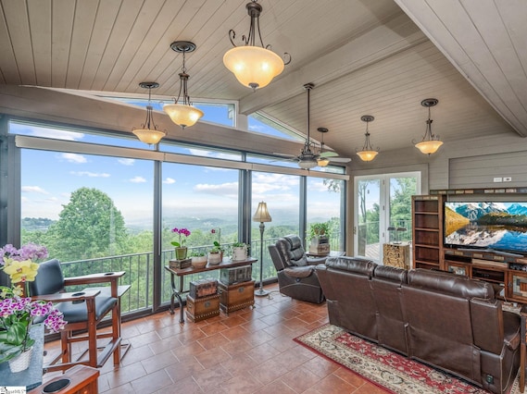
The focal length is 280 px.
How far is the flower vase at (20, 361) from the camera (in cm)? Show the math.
Endpoints: (8, 361), (32, 349)
Physical size ≈ 13.3 cm
Size in the image = √((32 - 8)² + (361 - 349)²) = 27 px
Distance = focal length × physical size / size in the image = 280 × 13.3 / 27 = 137.9 cm
